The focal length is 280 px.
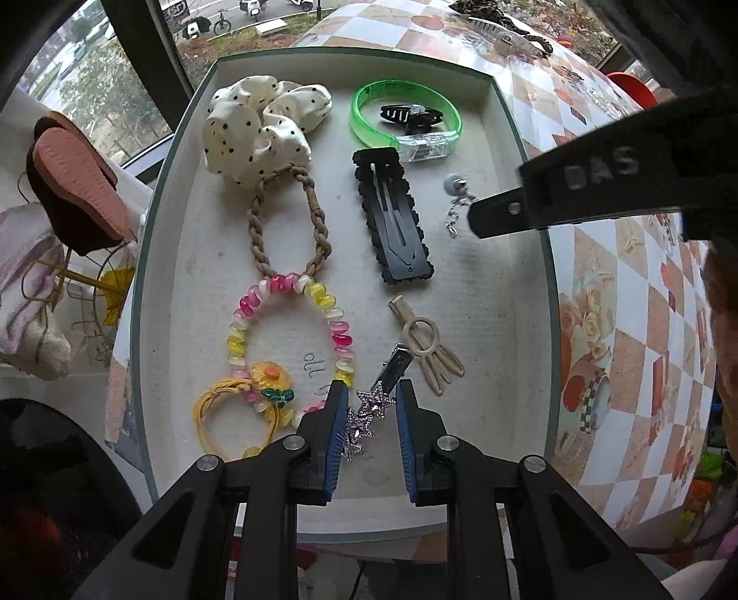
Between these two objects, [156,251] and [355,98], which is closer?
[156,251]

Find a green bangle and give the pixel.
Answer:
(364, 129)

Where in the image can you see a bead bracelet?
(295, 323)

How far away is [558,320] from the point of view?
12.8 cm

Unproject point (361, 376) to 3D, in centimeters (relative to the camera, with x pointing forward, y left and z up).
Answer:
(13.9, 0.5, -3.0)

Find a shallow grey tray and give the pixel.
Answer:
(521,139)

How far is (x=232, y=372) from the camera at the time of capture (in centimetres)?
12.6

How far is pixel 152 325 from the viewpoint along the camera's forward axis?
0.11 meters

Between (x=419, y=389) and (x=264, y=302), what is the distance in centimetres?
9.1

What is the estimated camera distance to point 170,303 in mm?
131

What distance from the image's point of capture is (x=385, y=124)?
0.16 metres

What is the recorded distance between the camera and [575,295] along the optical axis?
6.62 inches

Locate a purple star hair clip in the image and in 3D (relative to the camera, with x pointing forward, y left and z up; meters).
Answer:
[374,402], at (0.127, -0.001, -0.040)

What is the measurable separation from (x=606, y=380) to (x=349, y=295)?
208 mm

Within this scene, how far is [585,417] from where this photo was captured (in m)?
0.16

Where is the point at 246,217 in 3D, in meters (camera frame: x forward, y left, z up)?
(0.141, 0.070, 0.055)

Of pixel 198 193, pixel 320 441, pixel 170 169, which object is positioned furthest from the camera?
pixel 198 193

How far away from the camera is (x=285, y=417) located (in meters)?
0.12

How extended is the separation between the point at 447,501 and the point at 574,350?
15.9 centimetres

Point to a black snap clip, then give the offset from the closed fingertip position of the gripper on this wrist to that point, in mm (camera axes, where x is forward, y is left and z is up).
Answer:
(392, 222), offset (14, -11, 84)

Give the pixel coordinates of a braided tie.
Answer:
(286, 222)

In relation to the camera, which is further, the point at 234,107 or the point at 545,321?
the point at 545,321

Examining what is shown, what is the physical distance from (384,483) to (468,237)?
5.79 inches
